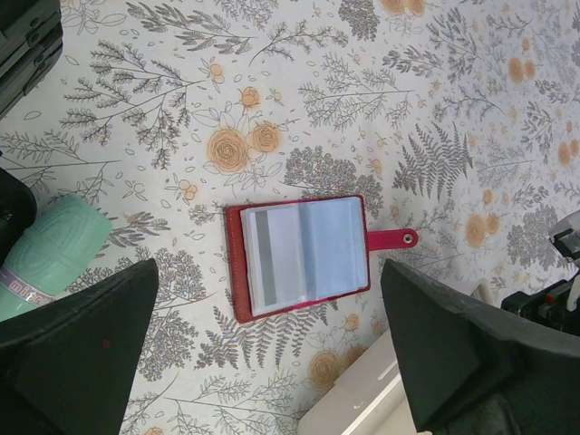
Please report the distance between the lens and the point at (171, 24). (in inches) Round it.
About 13in from the camera.
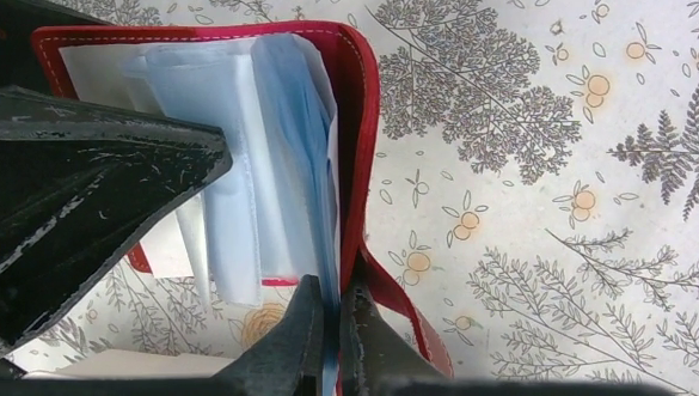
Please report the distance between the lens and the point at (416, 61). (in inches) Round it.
About 11in from the camera.
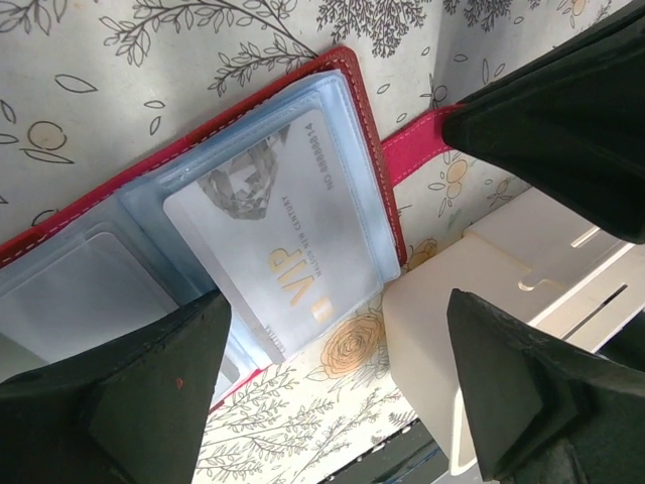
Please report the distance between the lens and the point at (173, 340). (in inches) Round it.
About 4in from the camera.
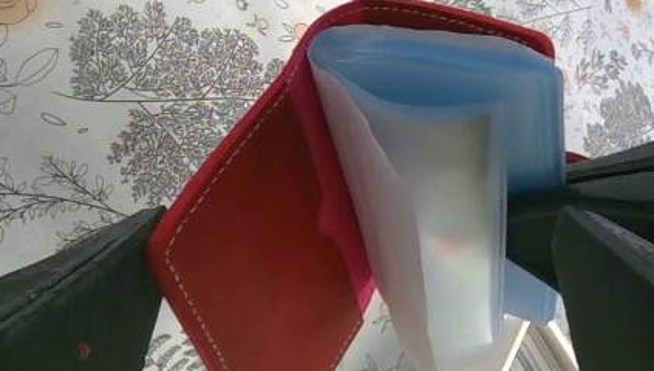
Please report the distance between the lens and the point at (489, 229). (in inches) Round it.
About 7in from the camera.
